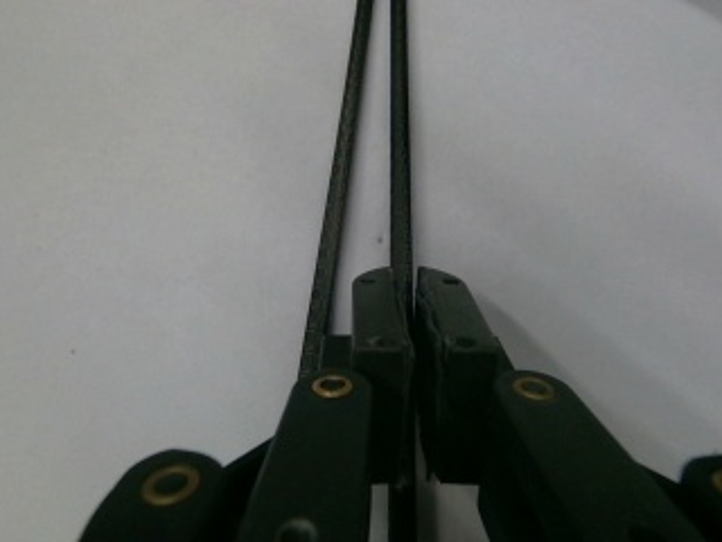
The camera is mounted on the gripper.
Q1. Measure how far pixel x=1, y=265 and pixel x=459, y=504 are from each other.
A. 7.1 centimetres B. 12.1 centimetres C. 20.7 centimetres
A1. B. 12.1 centimetres

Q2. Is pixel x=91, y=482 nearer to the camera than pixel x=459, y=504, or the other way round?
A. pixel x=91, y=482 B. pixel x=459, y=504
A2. B. pixel x=459, y=504

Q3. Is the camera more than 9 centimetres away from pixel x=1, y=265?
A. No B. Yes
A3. B. Yes

